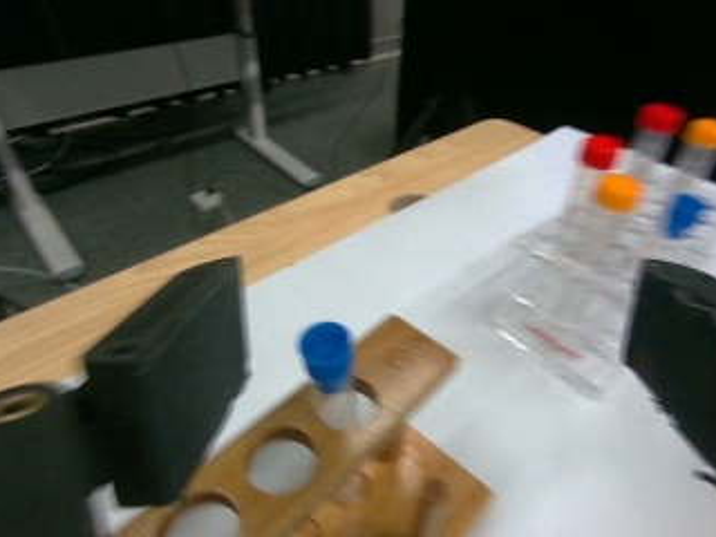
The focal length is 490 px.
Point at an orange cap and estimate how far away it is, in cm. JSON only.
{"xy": [620, 189], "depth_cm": 23.2}
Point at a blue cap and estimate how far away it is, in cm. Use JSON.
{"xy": [327, 338], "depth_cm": 14.8}
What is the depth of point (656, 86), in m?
0.971
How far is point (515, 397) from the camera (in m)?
0.283
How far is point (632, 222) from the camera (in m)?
0.305
